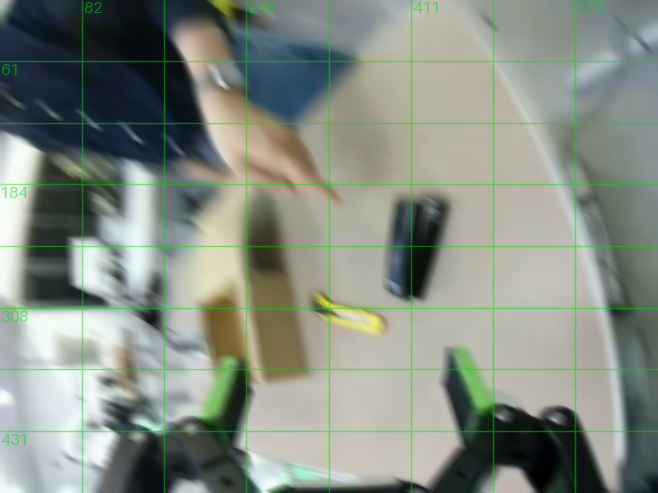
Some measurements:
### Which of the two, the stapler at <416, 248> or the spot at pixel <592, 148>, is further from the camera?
The spot at pixel <592, 148>

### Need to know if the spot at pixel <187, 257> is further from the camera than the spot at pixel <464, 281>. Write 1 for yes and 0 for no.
1

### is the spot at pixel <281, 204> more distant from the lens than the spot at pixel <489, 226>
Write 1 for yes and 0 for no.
1

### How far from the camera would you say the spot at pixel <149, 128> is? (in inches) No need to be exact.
Approximately 26 inches

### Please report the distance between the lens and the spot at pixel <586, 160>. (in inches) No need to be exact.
Approximately 36 inches

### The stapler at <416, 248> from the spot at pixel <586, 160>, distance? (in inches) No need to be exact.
Approximately 36 inches

